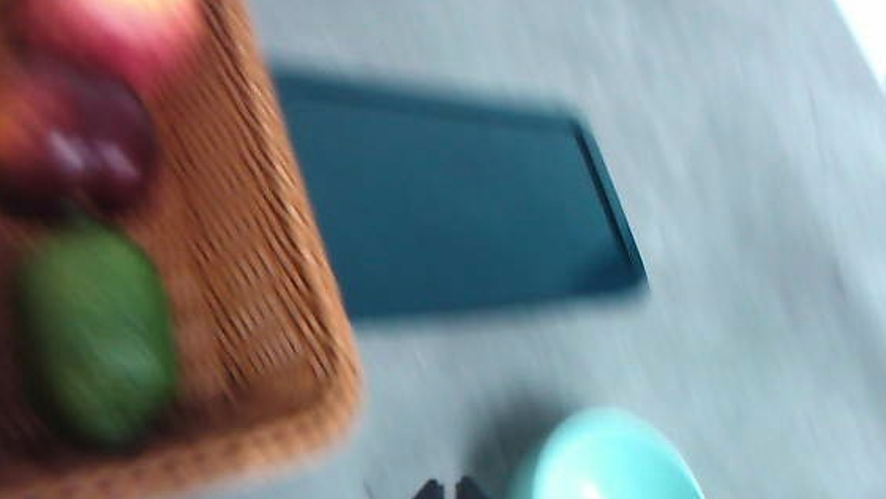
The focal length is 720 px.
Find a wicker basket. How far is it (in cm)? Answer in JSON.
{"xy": [269, 390], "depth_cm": 30.5}
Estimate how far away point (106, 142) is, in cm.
26.9
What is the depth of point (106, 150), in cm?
26.9
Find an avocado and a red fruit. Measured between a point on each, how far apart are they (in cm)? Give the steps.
Avocado: pixel (93, 315), depth ≈ 24.5 cm
Red fruit: pixel (62, 133), depth ≈ 25.9 cm
Gap in the image plane ≈ 6.8 cm
Depth gap = 25.9 − 24.5 = 1.4 cm
Distance = √(gap in the image plane² + depth gap²) = √(6.8² + 1.4²) = 6.9 cm
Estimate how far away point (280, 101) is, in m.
0.40
